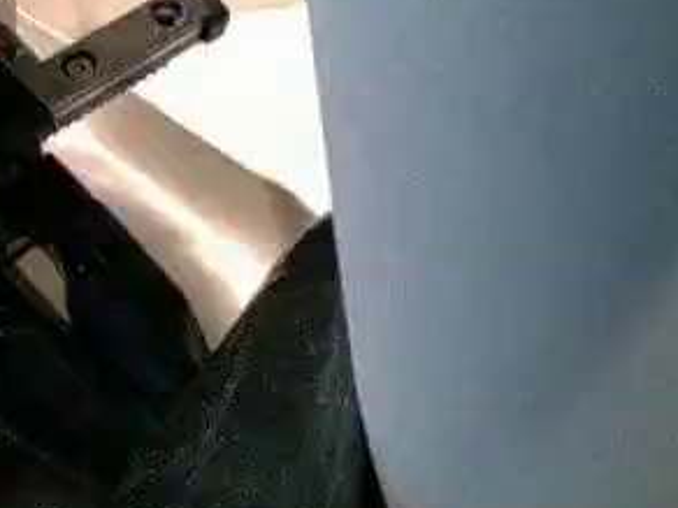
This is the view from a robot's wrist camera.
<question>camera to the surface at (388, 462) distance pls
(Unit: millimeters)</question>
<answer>72 mm.</answer>
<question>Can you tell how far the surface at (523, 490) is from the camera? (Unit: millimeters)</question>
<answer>65 mm.</answer>
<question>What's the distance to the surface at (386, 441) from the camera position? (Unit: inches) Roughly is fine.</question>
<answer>3 in.</answer>
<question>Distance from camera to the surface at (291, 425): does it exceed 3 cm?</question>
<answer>Yes.</answer>
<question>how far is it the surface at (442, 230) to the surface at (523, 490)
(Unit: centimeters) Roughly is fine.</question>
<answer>2 cm.</answer>
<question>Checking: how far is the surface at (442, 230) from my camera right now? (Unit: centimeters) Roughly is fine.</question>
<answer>6 cm.</answer>
